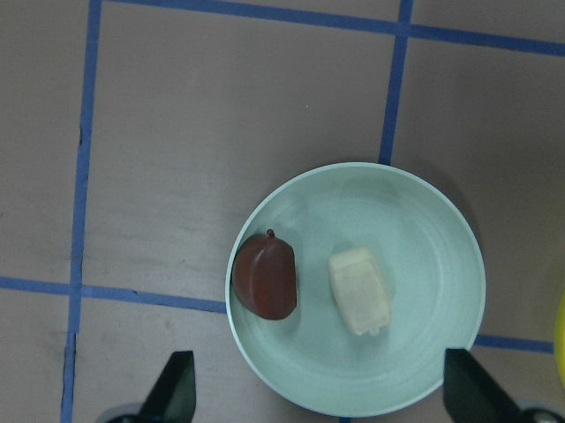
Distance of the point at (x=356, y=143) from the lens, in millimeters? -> 324 millimeters.
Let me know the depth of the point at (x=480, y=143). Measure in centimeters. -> 32.3 centimeters.
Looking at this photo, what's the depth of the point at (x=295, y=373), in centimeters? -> 33.5 centimeters.
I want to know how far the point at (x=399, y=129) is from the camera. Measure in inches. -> 12.7 inches.
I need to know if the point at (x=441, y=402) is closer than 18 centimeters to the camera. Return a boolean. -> False
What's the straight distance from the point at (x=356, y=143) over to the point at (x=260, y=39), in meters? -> 0.110 meters.
